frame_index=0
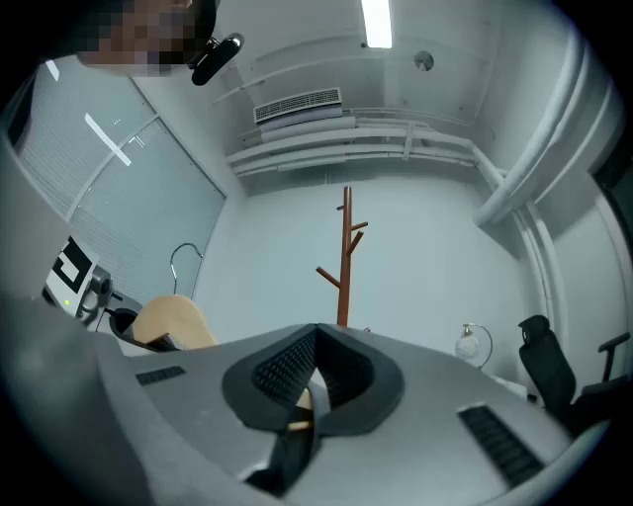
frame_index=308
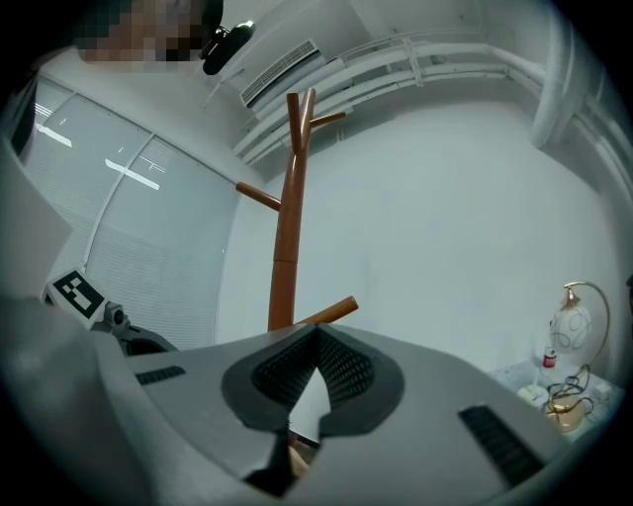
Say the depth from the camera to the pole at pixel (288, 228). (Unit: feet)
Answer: 0.6 ft
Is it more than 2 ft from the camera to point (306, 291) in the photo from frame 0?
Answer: yes
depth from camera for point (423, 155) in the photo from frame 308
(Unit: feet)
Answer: 2.4 ft
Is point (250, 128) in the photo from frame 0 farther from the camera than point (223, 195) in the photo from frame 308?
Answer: yes
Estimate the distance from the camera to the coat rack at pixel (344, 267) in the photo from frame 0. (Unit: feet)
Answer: 1.4 ft
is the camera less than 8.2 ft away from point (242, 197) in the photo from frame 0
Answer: yes
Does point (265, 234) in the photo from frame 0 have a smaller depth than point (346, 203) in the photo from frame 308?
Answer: no
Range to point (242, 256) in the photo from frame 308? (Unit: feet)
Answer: 4.2 ft
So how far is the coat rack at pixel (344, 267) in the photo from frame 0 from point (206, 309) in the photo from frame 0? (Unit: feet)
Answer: 4.2 ft
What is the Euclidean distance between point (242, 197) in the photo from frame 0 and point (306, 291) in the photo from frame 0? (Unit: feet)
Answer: 4.3 ft
